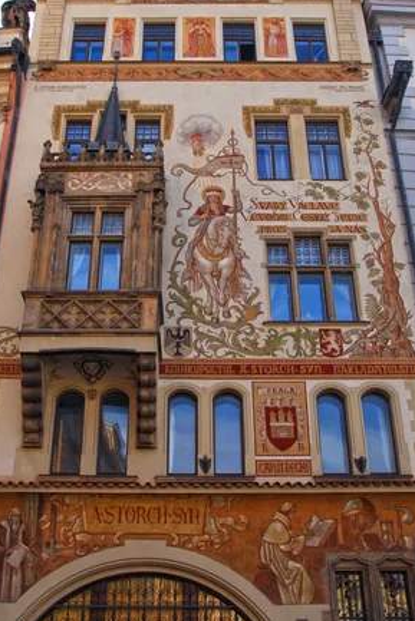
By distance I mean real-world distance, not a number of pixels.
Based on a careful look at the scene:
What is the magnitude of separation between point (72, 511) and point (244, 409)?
400 centimetres

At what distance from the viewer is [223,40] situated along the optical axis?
21.6 m

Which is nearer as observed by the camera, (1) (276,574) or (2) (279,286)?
(1) (276,574)

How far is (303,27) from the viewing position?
72.0 feet

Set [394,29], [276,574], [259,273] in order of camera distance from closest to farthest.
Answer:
[276,574] < [259,273] < [394,29]

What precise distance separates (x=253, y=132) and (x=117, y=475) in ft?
31.3

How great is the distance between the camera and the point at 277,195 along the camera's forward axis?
18759 millimetres

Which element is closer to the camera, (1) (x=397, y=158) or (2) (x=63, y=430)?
(2) (x=63, y=430)

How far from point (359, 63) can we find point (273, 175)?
14.8 ft

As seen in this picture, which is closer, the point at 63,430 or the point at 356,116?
the point at 63,430

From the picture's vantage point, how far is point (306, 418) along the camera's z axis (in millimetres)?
16006

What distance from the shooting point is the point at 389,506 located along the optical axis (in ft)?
49.5

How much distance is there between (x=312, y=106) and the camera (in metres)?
20.2

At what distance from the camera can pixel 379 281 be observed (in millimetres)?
17550

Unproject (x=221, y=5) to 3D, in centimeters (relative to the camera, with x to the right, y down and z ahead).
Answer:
(43, -904, 2213)

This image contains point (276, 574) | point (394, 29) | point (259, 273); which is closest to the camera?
point (276, 574)

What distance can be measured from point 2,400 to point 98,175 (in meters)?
5.52

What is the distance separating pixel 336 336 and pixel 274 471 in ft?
10.9

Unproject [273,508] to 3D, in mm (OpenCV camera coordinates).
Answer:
(1268, 3804, 15008)

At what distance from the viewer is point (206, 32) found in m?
21.6

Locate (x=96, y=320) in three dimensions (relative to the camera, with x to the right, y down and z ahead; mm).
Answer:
(-2265, 203, 15643)

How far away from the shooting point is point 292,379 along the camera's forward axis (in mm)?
16353

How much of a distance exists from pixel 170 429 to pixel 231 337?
2.41 metres
